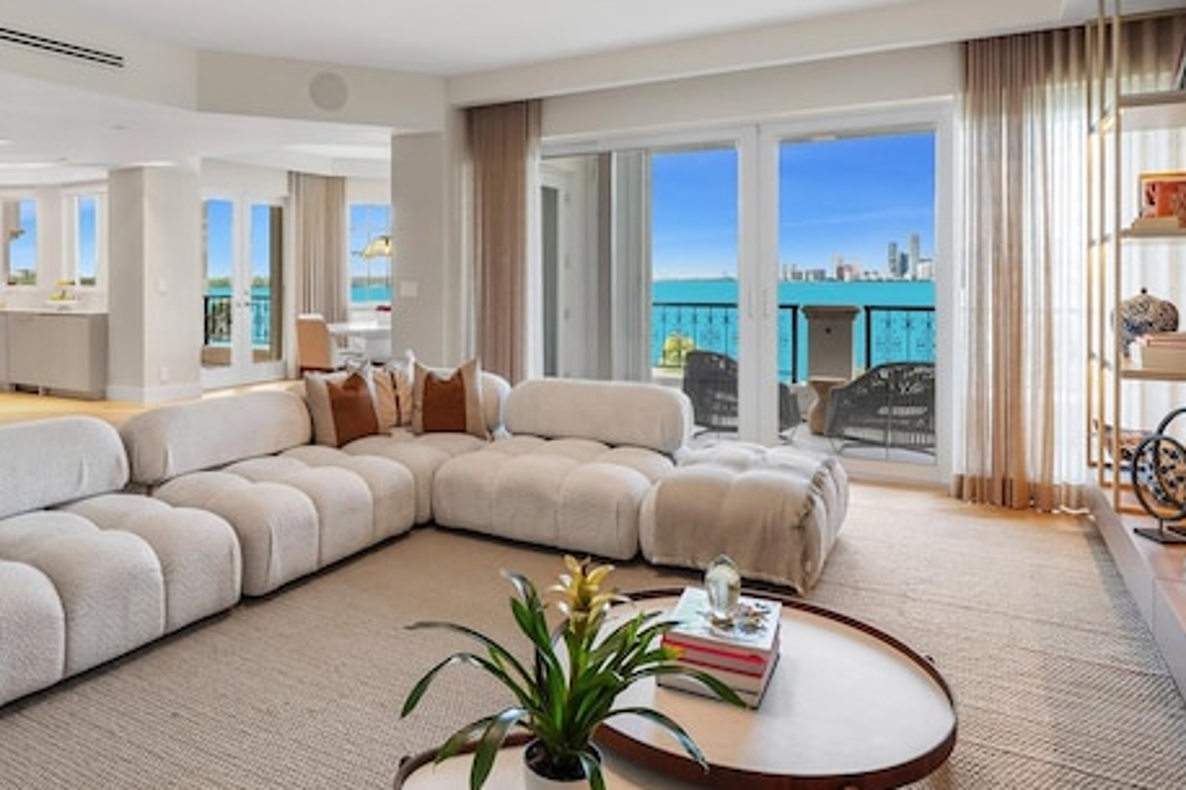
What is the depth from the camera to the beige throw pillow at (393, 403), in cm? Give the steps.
Edges: (381, 365), (391, 433)
Physical size across the view ≈ 38.0 cm
Size in the image = √((391 - 381)² + (433 - 365)²) = 69 px
Focal length ≈ 830 px
Distance = focal length · physical size / size in the image = 830 · 38.0 / 69 = 457.1 cm
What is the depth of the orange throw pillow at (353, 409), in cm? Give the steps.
Edges: (348, 373), (362, 439)
Physical size across the view ≈ 35.1 cm
Size in the image = √((362 - 348)² + (439 - 373)²) = 67 px
Distance = focal length · physical size / size in the image = 830 · 35.1 / 67 = 434.8 cm
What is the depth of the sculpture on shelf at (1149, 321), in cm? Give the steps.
Edges: (1122, 347), (1175, 304)
Physical size across the view ≈ 29.0 cm
Size in the image = √((1175 - 1122)² + (347 - 304)²) = 68 px
Distance = focal length · physical size / size in the image = 830 · 29.0 / 68 = 354.0 cm
